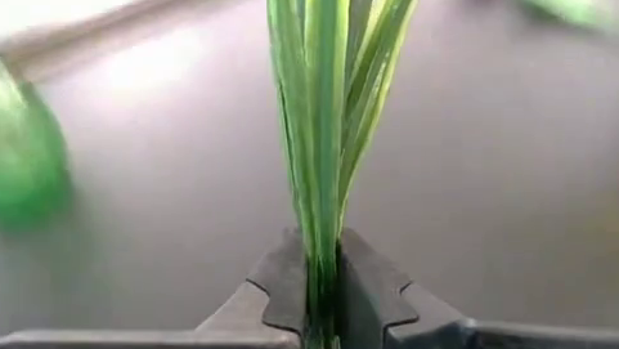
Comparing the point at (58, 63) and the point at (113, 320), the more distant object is the point at (58, 63).
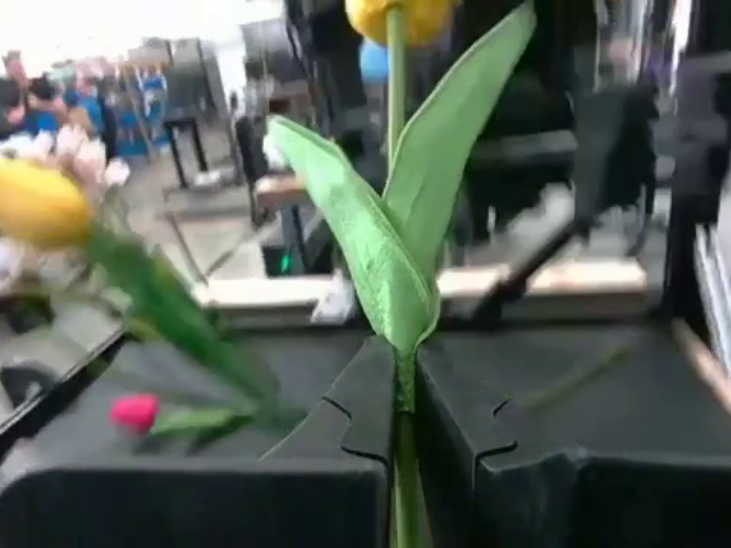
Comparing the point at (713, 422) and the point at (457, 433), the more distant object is the point at (713, 422).
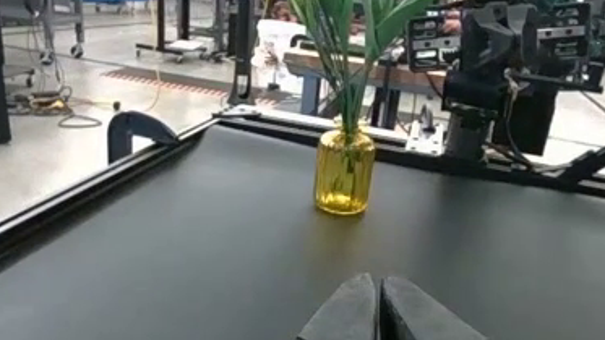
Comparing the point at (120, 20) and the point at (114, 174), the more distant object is the point at (120, 20).
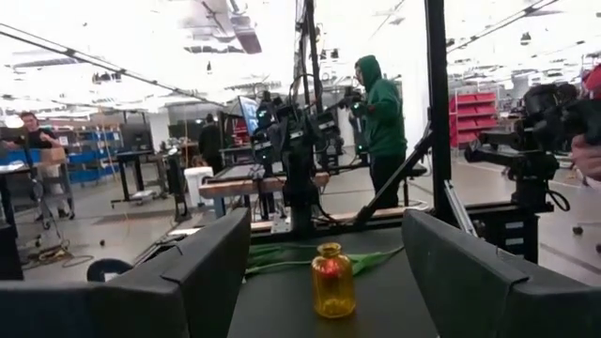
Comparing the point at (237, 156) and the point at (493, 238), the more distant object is the point at (237, 156).
